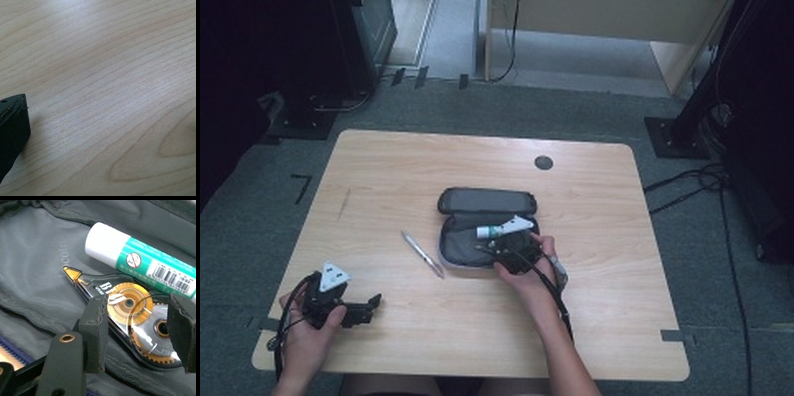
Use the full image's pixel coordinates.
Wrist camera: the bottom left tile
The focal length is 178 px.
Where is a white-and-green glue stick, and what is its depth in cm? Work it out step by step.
Position in the image: (155, 268)
Edges: (146, 282), (160, 251)
Span in the image = sqrt((160 - 146)^2 + (282 - 251)^2) = 34 px
Real span ≈ 2.3 cm
Distance from the camera = focal length * real span / span in the image = 178 * 2.3 / 34 = 12.0 cm
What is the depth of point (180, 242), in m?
0.132
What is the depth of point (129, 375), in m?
0.105
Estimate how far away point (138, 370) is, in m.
0.107
